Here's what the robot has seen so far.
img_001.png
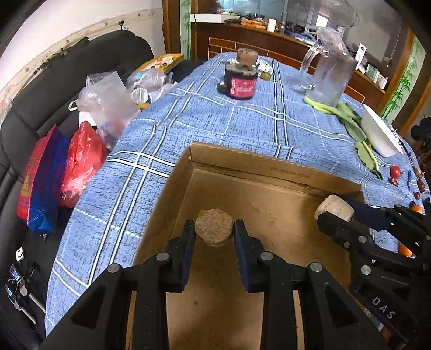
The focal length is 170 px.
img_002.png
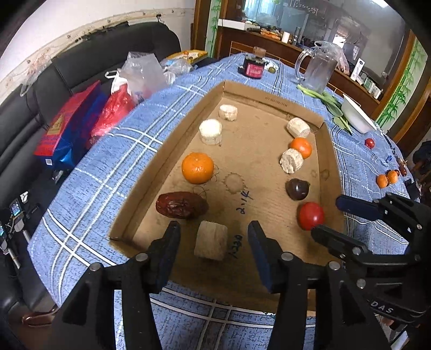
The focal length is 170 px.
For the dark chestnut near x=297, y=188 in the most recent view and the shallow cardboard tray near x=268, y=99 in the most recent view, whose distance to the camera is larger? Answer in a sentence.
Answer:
The shallow cardboard tray is deeper.
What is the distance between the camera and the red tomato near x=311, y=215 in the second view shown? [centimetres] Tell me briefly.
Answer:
Depth: 15.0 cm.
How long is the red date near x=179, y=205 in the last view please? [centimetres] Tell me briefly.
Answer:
Somewhere around 5.1 cm.
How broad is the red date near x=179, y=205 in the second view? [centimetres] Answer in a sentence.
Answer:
That'd be about 2.5 cm.
